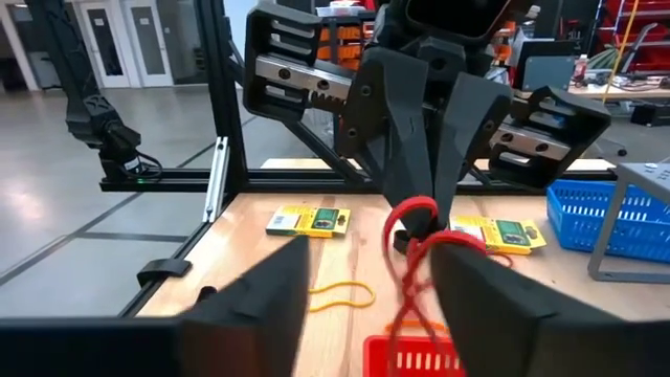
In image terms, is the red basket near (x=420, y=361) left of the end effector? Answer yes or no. no
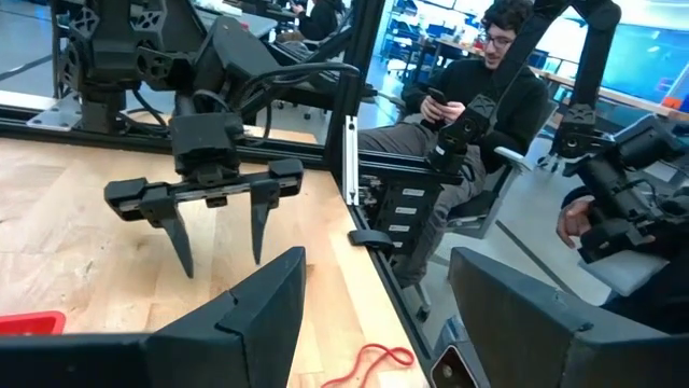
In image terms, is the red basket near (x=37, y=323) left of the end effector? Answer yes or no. yes
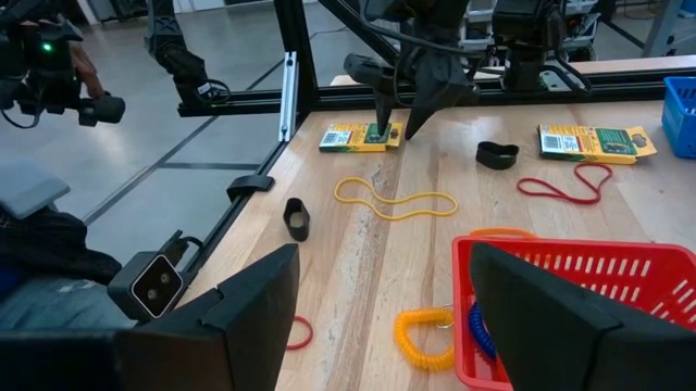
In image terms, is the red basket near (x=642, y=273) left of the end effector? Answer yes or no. no
